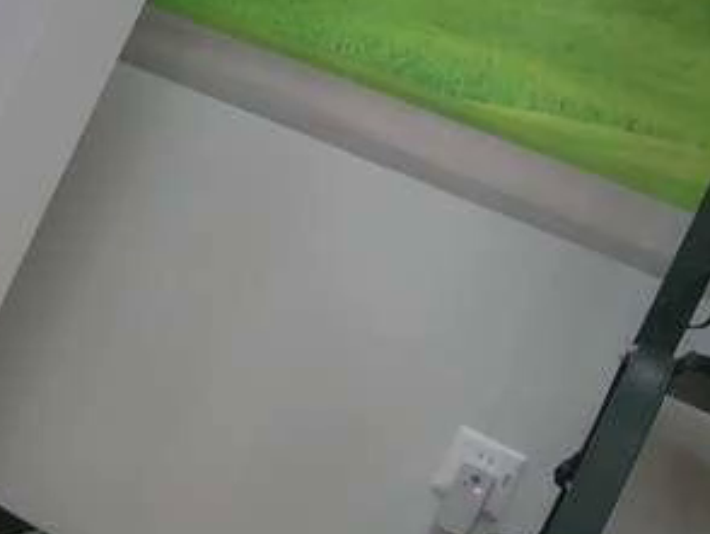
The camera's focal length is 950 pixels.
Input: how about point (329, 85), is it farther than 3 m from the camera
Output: no
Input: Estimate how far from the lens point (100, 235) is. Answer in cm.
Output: 126.8 cm
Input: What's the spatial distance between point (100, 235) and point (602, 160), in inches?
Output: 25.6 in
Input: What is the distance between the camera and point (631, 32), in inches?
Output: 47.9 in
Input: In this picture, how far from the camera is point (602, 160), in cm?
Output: 119.6 cm
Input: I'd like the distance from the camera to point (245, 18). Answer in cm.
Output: 128.8 cm
